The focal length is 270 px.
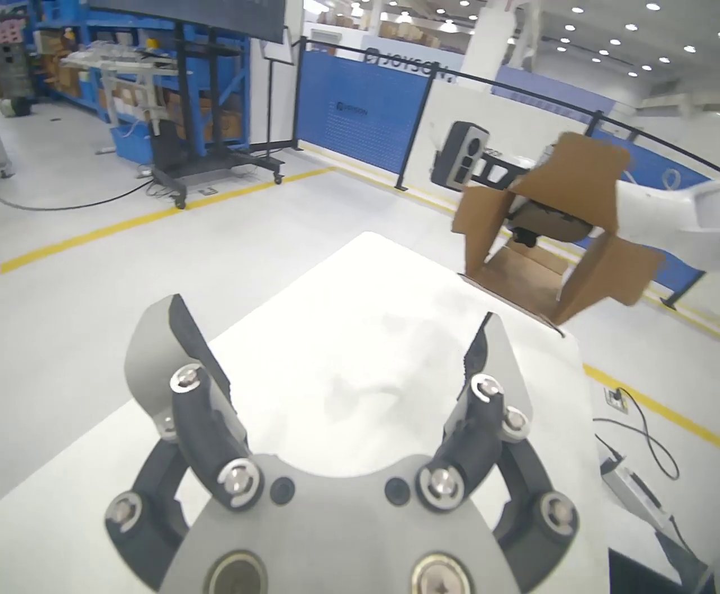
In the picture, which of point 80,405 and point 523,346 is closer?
point 523,346

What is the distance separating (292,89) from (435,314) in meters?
3.64

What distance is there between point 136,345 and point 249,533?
60mm

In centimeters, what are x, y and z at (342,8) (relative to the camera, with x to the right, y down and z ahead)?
(-1.5, -414.5, 352.3)

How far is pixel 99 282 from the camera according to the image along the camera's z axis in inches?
47.44

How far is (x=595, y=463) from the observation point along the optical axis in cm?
38.7

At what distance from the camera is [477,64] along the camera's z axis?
3.43 meters

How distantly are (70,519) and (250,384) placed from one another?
0.21m

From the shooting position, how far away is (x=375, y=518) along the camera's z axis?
0.05 m

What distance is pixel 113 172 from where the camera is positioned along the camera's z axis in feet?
6.79

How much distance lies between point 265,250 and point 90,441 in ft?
4.88

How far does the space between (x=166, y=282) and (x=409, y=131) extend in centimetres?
274.1

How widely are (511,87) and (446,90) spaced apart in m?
0.57

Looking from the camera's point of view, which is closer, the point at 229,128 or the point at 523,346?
the point at 523,346

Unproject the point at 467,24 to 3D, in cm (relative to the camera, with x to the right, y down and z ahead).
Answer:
(185.1, -416.6, 371.0)

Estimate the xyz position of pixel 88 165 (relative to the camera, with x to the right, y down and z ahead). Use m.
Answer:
(-2.144, -1.148, 2.095)

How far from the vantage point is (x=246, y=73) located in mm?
2449

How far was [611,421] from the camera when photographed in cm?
120.2

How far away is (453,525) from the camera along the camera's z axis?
0.05 metres

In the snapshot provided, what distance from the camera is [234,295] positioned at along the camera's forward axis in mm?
1325

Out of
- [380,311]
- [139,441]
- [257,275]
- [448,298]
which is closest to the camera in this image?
[139,441]

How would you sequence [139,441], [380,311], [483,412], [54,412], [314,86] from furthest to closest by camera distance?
[314,86] → [54,412] → [380,311] → [139,441] → [483,412]

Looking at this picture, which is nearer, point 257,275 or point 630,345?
point 257,275
